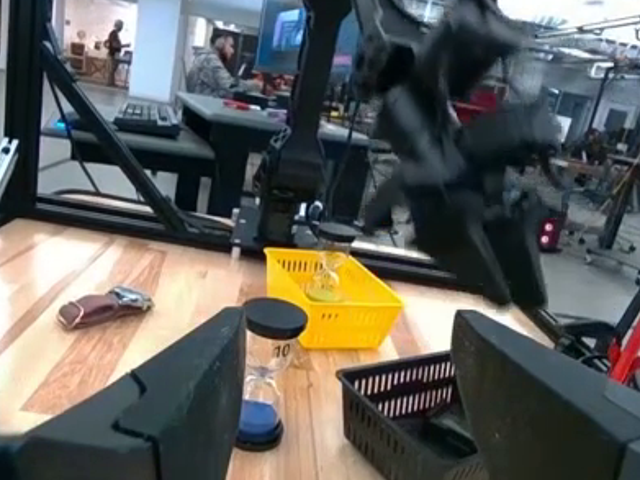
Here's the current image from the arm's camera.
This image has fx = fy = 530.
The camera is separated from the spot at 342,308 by 20.6 in.
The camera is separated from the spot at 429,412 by 17.9 in.
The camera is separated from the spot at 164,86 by 152.2 in.
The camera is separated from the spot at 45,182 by 32.4 in.
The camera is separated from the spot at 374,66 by 18.2 in.
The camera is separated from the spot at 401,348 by 22.9 in.
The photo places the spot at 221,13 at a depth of 149.8 in.
